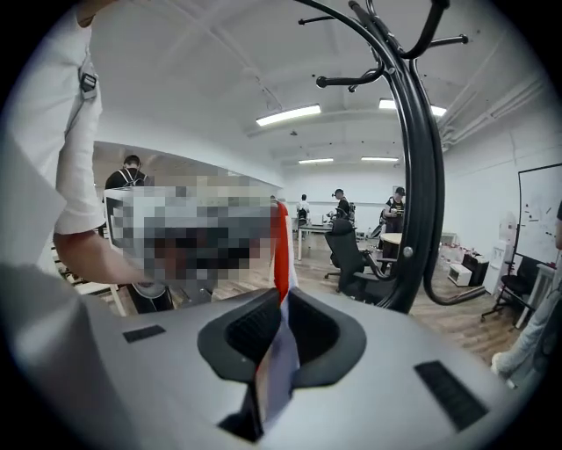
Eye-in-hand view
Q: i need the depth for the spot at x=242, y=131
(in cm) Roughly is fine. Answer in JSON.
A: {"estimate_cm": 336}
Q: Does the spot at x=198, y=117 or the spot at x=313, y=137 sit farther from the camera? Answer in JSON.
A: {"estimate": "spot at x=313, y=137"}
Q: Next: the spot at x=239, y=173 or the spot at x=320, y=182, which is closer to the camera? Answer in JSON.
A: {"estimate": "spot at x=239, y=173"}
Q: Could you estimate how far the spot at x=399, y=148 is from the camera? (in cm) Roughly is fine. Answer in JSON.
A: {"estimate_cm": 337}
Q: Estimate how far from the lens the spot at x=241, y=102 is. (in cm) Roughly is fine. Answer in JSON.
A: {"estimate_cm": 228}
